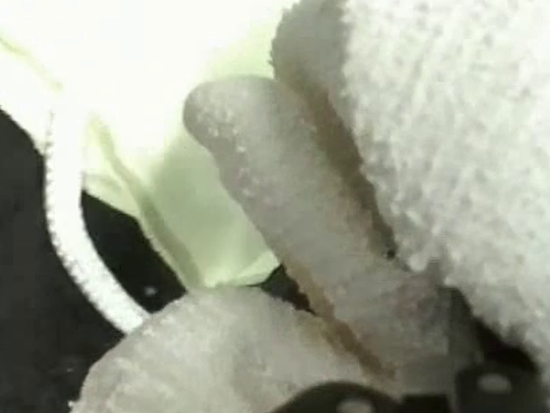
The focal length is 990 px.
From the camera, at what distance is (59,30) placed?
0.38 m

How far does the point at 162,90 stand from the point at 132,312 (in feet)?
0.34

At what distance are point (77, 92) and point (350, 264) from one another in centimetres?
25.0

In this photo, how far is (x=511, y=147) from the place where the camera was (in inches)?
5.38

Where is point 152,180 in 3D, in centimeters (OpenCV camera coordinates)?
(-4.7, -1.0, 38.9)

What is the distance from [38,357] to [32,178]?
0.08 metres

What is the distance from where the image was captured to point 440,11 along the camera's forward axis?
5.59 inches

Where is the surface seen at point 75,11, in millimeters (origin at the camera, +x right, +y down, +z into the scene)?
(-75, -74, 382)

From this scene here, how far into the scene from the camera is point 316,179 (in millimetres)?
167

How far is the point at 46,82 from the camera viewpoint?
0.39 m

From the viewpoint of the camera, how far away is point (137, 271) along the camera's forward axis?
438 millimetres

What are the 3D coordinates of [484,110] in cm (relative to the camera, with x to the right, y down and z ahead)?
(3.0, -1.4, 13.8)

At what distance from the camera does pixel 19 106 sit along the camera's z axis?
0.40 metres

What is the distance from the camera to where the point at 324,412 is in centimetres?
11.9

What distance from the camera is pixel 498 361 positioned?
135 millimetres
